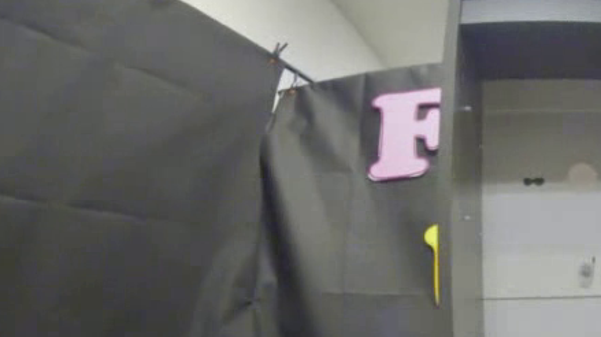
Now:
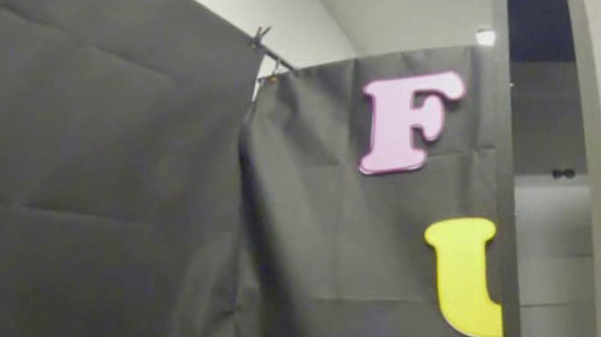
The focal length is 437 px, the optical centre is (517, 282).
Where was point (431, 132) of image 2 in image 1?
[433, 142]
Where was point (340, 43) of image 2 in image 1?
[361, 53]
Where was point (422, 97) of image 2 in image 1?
[425, 110]
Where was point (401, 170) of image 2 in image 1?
[406, 177]
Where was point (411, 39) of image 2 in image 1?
[422, 51]
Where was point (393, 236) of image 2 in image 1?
[397, 237]
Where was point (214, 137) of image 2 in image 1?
[236, 147]
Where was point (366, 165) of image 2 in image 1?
[374, 172]
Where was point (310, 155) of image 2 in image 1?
[324, 162]
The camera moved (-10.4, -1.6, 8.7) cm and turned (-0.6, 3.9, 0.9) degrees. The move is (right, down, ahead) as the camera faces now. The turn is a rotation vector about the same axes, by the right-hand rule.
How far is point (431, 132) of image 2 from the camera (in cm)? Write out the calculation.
In image 1: (433, 142)
Lens distortion: too large to triangulate
Depth by eye ≈ 108.4 cm
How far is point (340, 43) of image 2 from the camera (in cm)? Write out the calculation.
In image 1: (361, 53)
Lens distortion: too large to triangulate
Depth by eye ≈ 237.5 cm
